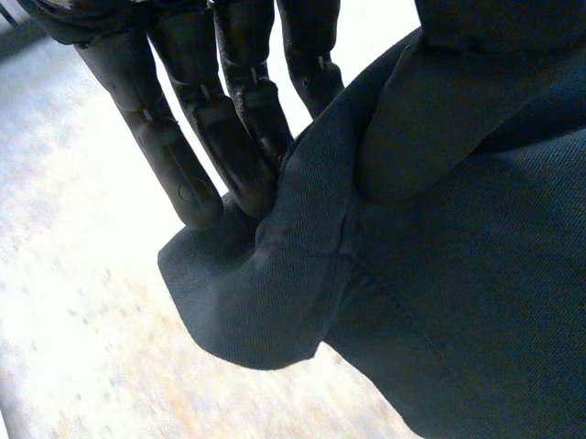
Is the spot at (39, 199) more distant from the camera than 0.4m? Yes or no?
Yes.

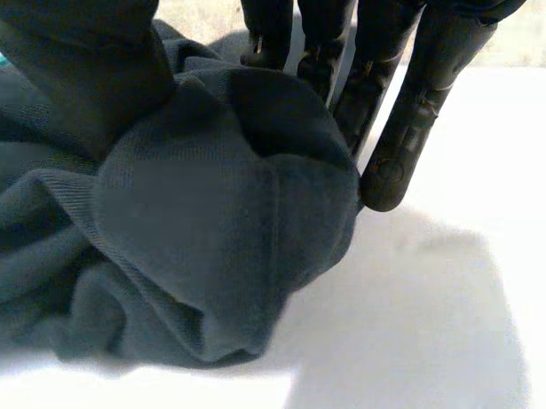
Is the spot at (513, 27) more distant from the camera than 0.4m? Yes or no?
Yes.

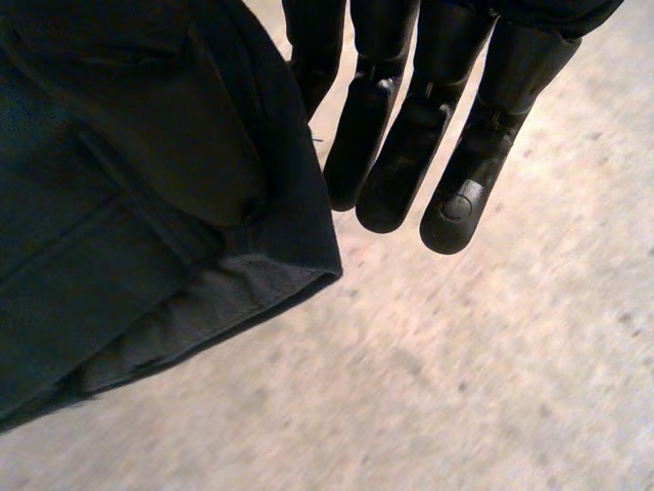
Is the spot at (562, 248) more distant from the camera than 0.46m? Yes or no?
Yes.

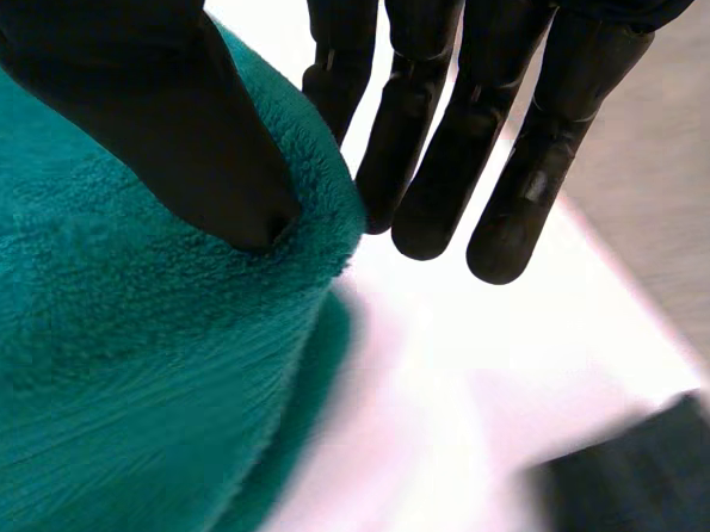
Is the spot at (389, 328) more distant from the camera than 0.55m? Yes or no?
No.

